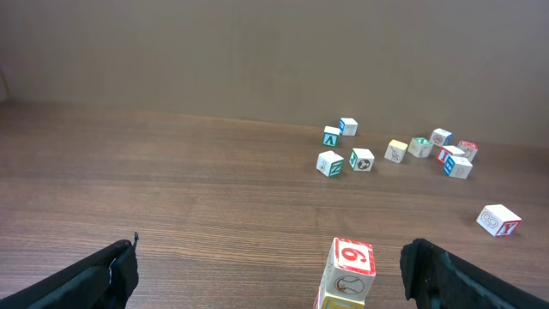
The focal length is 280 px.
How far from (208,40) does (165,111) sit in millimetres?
183

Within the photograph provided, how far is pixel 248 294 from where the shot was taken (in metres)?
0.265

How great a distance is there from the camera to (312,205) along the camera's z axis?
0.392 meters

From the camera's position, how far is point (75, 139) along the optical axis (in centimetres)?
47.2

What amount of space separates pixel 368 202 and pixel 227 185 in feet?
0.687

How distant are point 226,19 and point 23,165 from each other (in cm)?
40.4

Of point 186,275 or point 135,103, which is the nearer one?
point 186,275

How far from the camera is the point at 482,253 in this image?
1.134 feet

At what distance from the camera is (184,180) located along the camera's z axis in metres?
0.408

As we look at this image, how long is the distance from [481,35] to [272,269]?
0.598 m

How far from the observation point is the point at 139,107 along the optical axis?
24.04 inches

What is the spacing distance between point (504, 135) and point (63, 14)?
978 millimetres

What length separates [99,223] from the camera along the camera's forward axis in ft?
1.048

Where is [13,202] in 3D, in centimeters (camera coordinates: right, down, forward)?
(-31.5, 5.8, 33.2)

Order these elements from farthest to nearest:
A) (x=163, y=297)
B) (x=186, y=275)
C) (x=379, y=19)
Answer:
(x=379, y=19), (x=186, y=275), (x=163, y=297)

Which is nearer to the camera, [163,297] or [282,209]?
[163,297]

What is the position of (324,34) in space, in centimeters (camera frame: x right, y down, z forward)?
(9.7, -23.4, 54.0)

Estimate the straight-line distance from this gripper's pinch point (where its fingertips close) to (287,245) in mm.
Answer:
239

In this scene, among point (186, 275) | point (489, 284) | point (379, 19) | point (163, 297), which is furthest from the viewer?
point (379, 19)

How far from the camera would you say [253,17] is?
1.717 feet

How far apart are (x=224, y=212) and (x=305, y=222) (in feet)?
0.348

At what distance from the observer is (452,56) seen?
1.843 feet

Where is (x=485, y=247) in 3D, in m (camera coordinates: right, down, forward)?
(0.271, 0.119, 0.355)

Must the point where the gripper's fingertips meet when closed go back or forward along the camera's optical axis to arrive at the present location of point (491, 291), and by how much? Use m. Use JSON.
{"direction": "back", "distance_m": 0.034}

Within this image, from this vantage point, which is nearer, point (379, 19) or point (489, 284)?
point (489, 284)

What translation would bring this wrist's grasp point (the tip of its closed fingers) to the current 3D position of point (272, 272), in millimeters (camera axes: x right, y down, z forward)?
(-2, 89, 194)

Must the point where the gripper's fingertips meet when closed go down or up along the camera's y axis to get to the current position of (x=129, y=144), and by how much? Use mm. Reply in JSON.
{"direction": "up", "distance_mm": 52}
